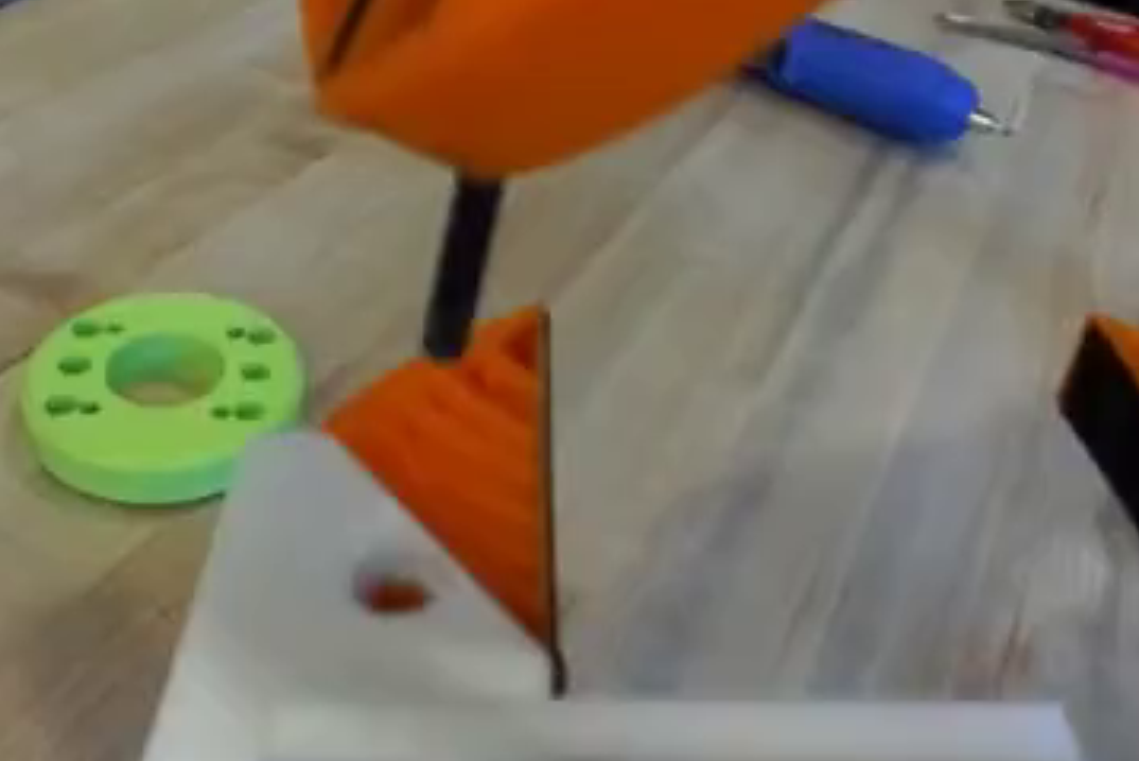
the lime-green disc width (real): 86 mm.
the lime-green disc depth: 404 mm.
